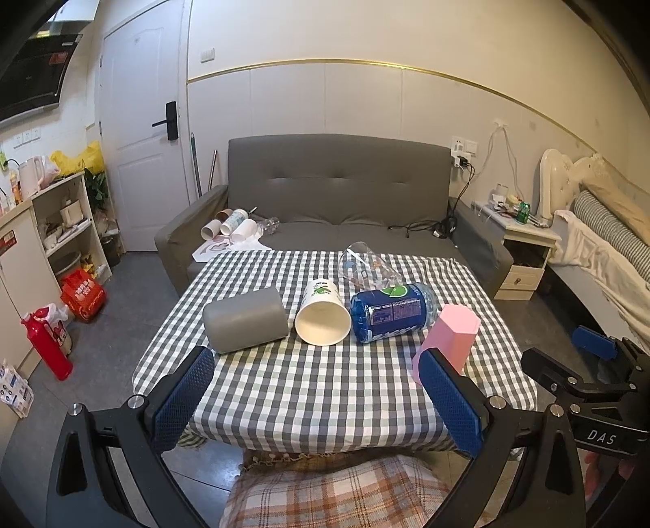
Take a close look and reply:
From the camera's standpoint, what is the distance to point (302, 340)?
0.34 m

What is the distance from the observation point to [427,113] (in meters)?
1.01

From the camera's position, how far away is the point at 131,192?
1406mm

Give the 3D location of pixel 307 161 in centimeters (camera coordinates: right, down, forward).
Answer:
(-4.0, -58.1, 115.1)

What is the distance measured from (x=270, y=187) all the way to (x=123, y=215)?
4.389ft

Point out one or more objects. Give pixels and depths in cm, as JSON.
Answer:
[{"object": "white paper cup", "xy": [323, 319], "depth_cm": 32.6}, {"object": "grey cup", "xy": [246, 321], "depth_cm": 29.6}, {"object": "tabletop", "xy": [317, 386], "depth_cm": 28.0}, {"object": "plaid cushion", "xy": [345, 492], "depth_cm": 19.6}, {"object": "bottle", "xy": [392, 311], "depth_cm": 30.8}, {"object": "grey sofa", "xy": [341, 191], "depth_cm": 118.2}]

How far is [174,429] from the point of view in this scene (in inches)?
2.57

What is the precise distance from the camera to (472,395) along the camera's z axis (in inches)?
2.63

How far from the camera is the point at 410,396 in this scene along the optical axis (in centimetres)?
26.1

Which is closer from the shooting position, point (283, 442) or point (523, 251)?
point (283, 442)

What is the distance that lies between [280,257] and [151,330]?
3.061 ft

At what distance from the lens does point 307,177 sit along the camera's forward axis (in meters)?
1.18

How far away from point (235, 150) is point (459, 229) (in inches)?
47.71

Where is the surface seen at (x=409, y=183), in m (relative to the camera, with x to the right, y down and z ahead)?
(0.469, -0.474, 1.124)

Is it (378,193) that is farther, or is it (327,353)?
(378,193)

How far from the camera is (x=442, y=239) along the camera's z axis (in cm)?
111.3

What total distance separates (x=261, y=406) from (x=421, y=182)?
1.22 m

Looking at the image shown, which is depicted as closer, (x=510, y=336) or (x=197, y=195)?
(x=510, y=336)
